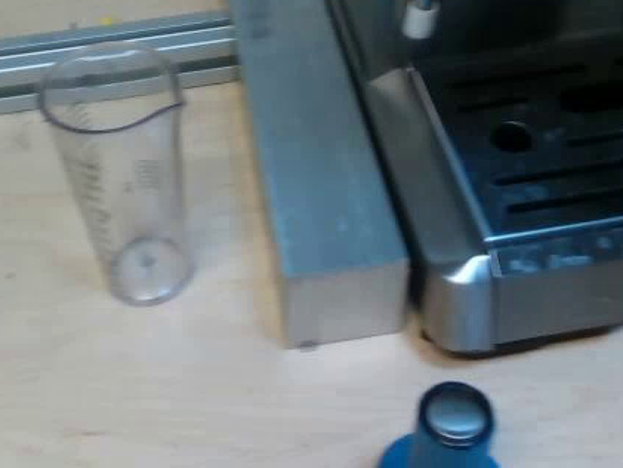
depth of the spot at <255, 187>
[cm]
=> About 45.4 cm.
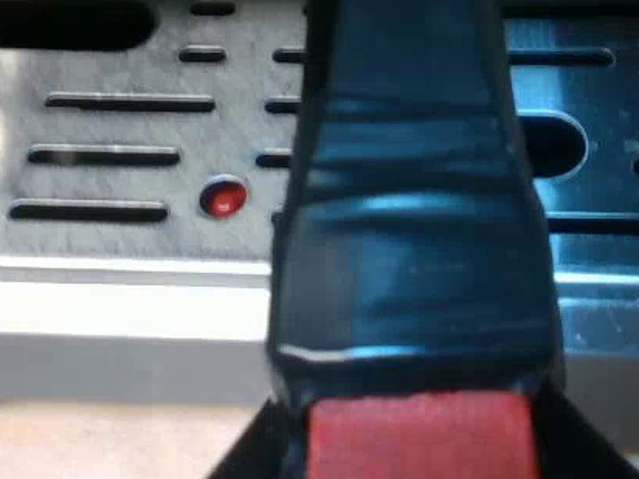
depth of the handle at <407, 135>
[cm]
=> About 10.1 cm.
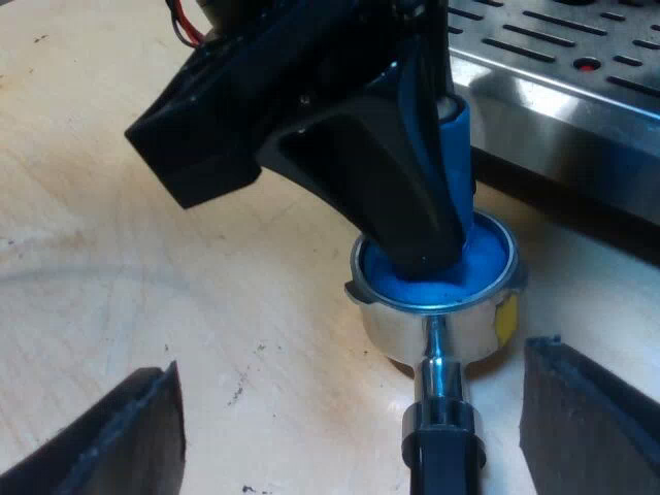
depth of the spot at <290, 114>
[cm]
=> About 15.2 cm.
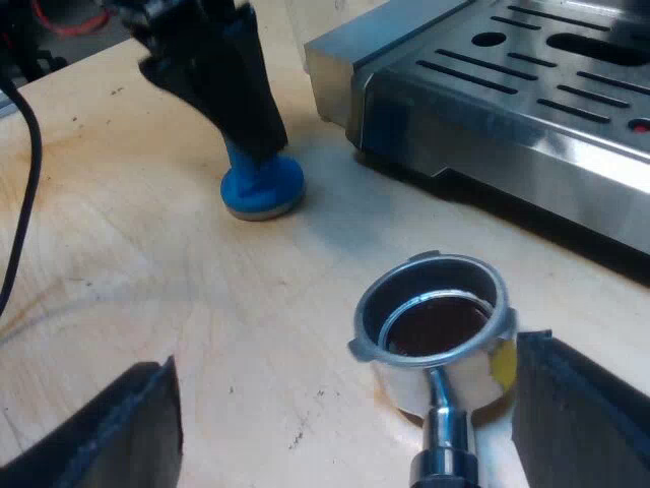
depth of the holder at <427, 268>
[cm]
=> About 25.6 cm.
